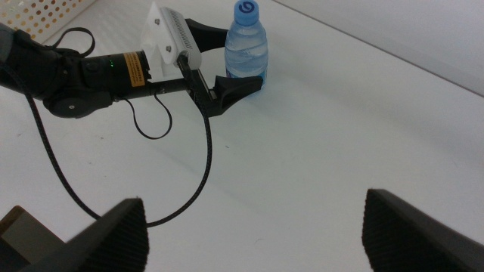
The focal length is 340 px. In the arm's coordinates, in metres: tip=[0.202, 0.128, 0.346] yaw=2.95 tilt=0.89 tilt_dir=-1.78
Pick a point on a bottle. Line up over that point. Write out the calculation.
Bottle: at (246, 45)
Spot straight below the gripper: below the picture
Offset right in the picture ≈ 0.005 m
Offset up in the picture ≈ 0.317 m
Picture right, in the arm's axes = (cos(yaw), sin(yaw)) = (cos(2.95), sin(2.95)) = (-0.982, 0.190)
Picture up, in the arm's axes = (-sin(yaw), cos(yaw)) = (-0.190, -0.982)
Move = offset right * picture right + offset up * picture up = 0.005 * (-0.982, 0.190) + 0.317 * (-0.190, -0.982) = (-0.065, -0.310) m
Target = tip + move = (0.202, 0.128) + (-0.065, -0.310) = (0.137, -0.182) m
Distance to move = sqrt((-0.065)^2 + (-0.310)^2) = 0.317 m
Lined up before moving (within 0.02 m)? 0.317 >= 0.02, so no
